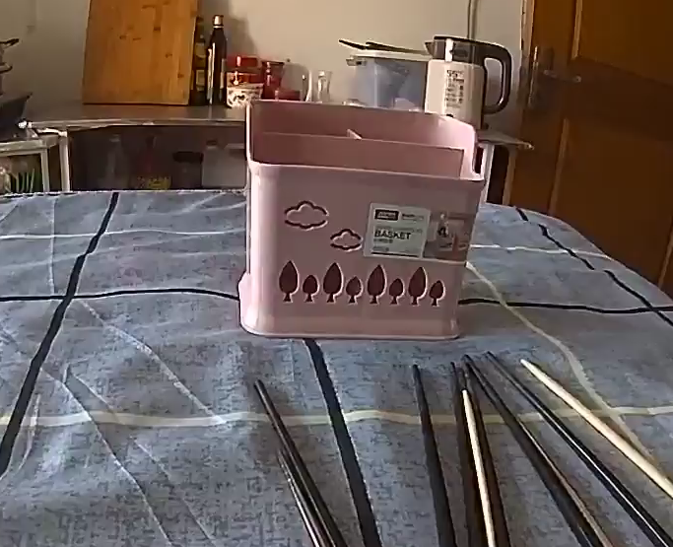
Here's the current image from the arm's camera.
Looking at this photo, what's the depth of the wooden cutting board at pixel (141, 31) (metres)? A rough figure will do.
It's roughly 1.56 metres from the lens.
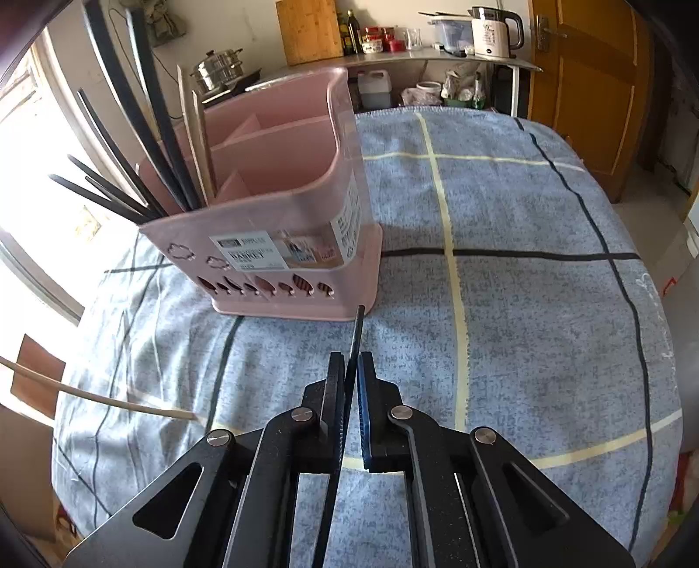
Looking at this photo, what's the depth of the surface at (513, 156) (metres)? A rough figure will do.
It's roughly 0.25 metres from the lens.
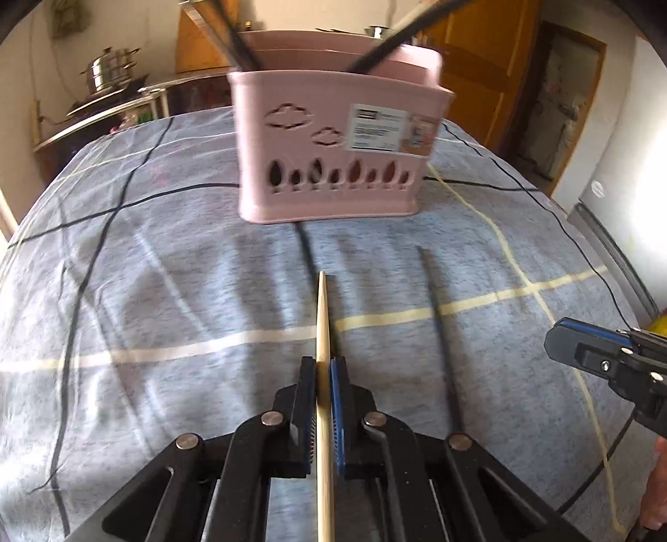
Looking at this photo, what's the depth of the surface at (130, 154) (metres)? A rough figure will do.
It's roughly 0.28 metres from the lens.
